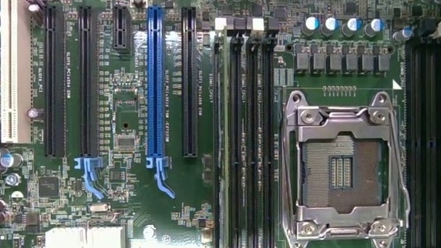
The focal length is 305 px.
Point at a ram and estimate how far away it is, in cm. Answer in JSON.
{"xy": [226, 140], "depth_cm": 19.1}
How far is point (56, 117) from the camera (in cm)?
18.5
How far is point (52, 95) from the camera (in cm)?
18.4
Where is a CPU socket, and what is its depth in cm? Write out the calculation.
Position in the image: (344, 166)
Edges: (345, 107), (345, 238)
Apparent span = 238 − 107 = 131 px
True span ≈ 8.4 cm
Distance from the camera = focal length × true span / apparent span = 305 × 8.4 / 131 = 19.6 cm
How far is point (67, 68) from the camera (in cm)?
18.8
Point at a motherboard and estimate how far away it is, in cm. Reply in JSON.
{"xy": [162, 225], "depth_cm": 19.0}
